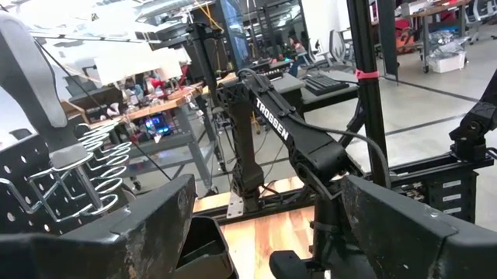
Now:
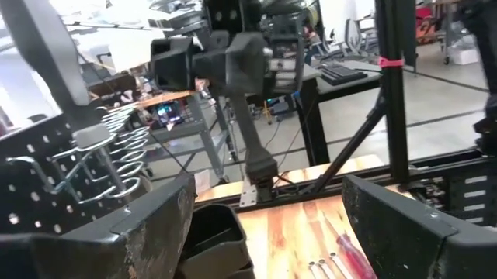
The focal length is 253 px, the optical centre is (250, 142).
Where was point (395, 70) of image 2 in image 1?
[371, 82]
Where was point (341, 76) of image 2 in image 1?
[324, 86]
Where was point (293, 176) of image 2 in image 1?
[279, 185]
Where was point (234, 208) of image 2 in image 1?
[221, 219]
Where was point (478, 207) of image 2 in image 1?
[456, 210]
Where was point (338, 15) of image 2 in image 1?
[323, 25]
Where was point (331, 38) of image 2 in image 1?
[316, 48]
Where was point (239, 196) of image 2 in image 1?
[226, 207]
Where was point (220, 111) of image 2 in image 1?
[208, 122]
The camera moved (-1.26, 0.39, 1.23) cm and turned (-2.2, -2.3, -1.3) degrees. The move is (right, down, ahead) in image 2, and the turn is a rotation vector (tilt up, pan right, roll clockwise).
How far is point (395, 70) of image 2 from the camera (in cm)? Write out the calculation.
Match in image 1: (371, 82)
Lens distortion: small
Corrected for the turn = (371, 82) rotated by (2.2, 2.3, 1.3) degrees = (387, 73)
Disparity in x = 387 - 395 = -8 px, too small to triangulate
Depth by eye ≈ 54.7 cm
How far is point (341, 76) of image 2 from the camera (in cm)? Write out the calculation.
Match in image 1: (324, 86)
Lens distortion: small
Corrected for the turn = (324, 86) rotated by (2.2, 2.3, 1.3) degrees = (337, 77)
Disparity in x = 337 - 341 = -4 px, too small to triangulate
Depth by eye ≈ 119.4 cm
